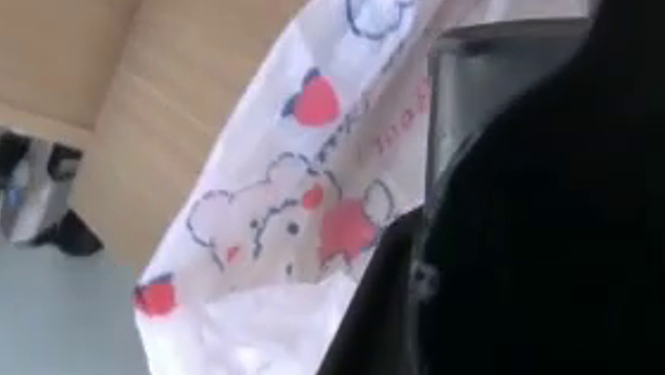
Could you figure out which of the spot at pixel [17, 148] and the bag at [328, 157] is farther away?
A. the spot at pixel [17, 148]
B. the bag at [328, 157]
A. the spot at pixel [17, 148]
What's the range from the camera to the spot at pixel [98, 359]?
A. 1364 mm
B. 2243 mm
B. 2243 mm
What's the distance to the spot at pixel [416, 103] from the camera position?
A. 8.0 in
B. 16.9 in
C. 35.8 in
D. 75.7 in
B. 16.9 in
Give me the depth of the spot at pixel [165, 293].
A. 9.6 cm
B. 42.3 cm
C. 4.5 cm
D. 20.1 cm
B. 42.3 cm
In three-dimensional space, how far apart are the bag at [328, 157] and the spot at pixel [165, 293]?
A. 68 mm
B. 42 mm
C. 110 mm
C. 110 mm
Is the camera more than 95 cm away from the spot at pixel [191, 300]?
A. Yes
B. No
B. No
